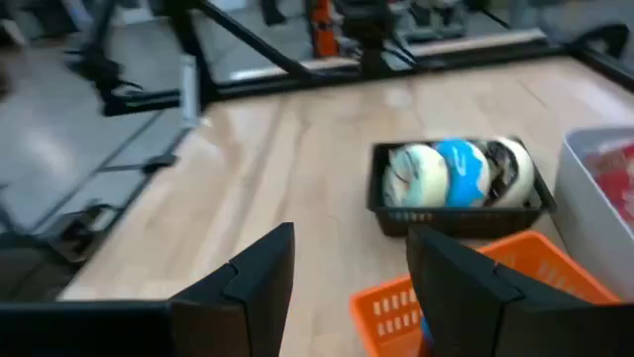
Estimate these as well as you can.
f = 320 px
you need to point at the orange basket located at (383, 306) - up or down in your camera picture?
down

is the gripper right of the orange basket located at (383, 306)
(Y/N)
N

After going 7 in forward, am I still short of the orange basket located at (383, 306)? (Y/N)
N

Approach-axis distance from fingertips to the black basket located at (482, 222), please. (in inches) Leave out the unit.
5.9

How far left/right must the TCP travel to sit in line with the black basket located at (482, 222)? (in inches)
5.1 right

